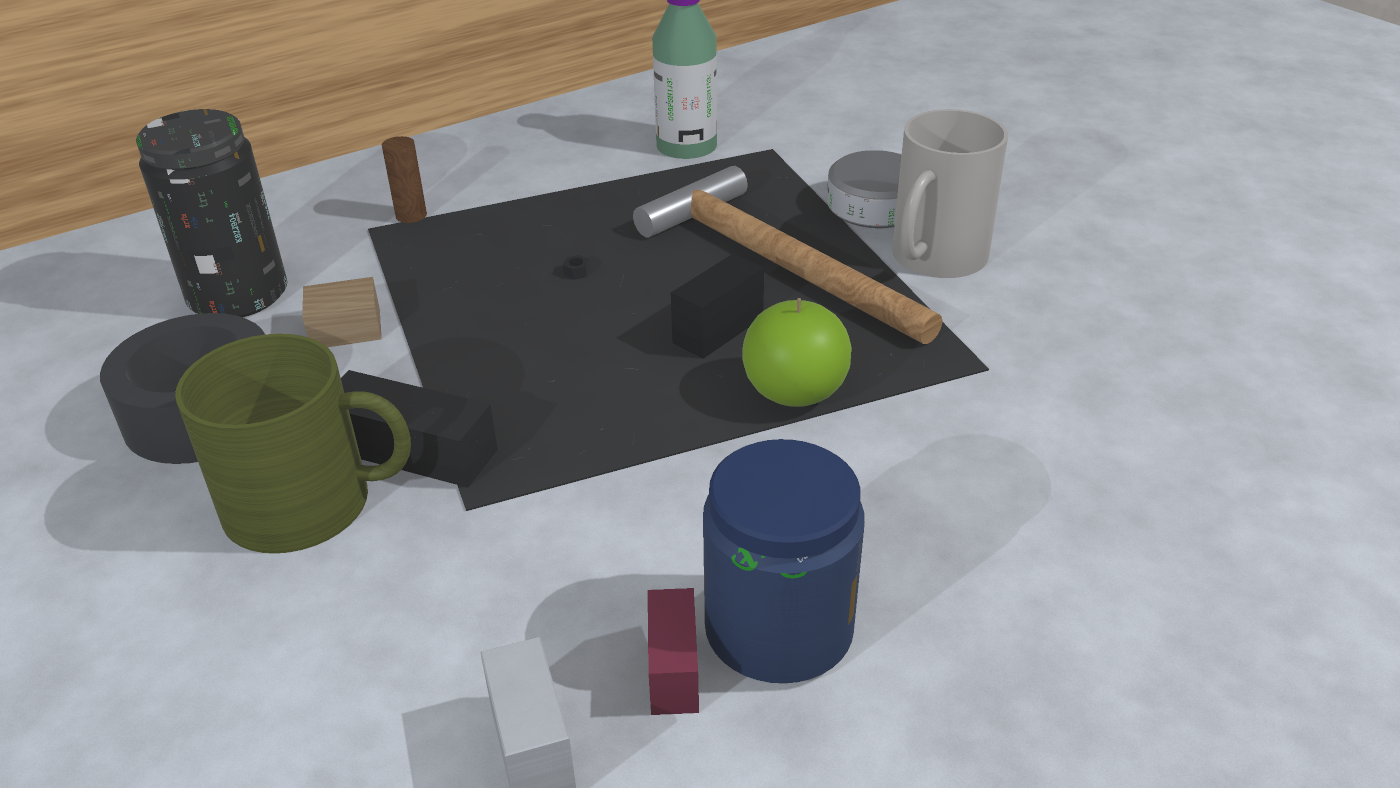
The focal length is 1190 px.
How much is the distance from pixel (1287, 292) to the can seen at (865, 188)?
344 mm

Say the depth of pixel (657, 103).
1117 mm

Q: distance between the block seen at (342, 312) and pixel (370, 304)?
21 mm

